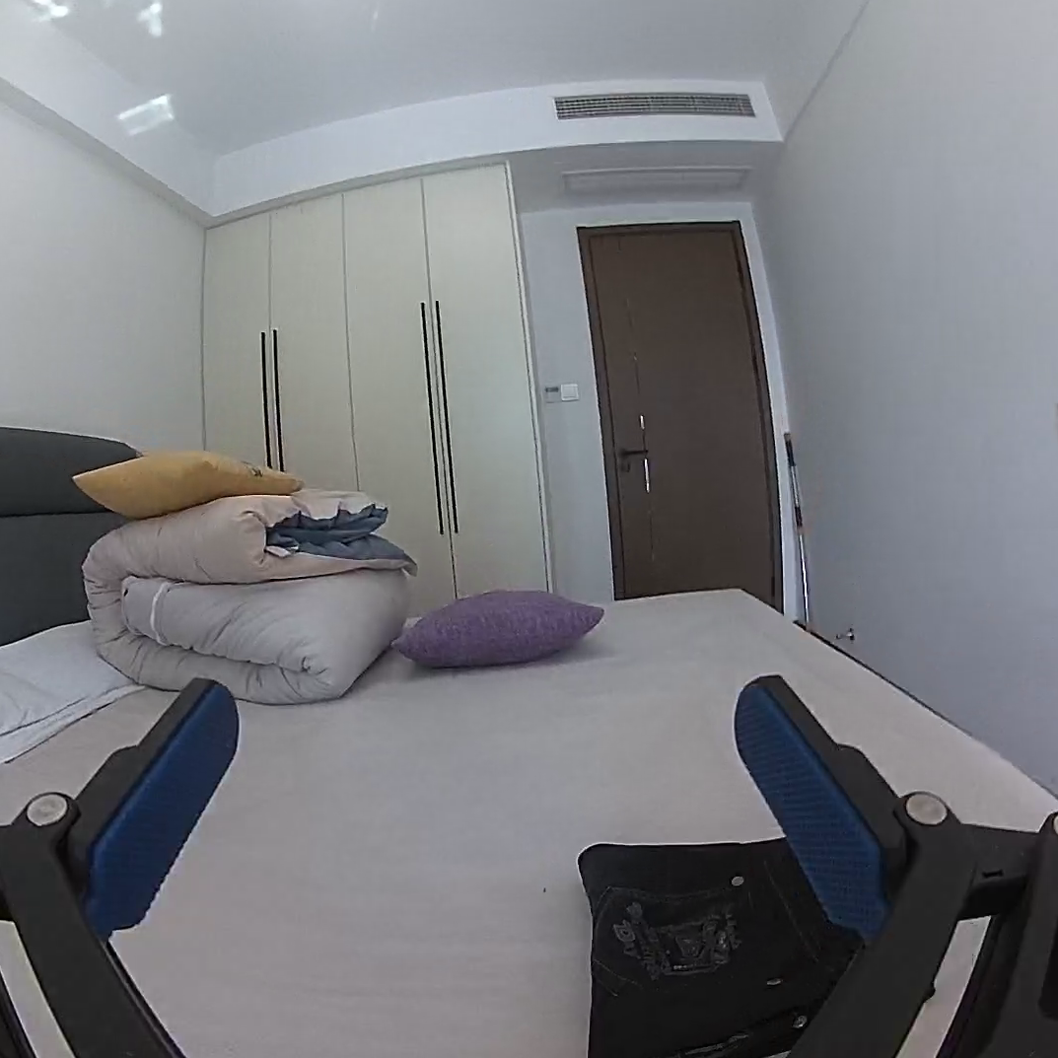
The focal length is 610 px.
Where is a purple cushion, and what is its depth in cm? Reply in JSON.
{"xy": [508, 627], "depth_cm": 128.1}
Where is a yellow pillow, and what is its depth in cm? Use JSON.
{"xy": [151, 484], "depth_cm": 127.0}
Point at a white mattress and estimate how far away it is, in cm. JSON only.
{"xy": [371, 916], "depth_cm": 45.1}
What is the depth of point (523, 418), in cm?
285.9
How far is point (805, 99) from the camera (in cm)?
205.0
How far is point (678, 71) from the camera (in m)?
2.432
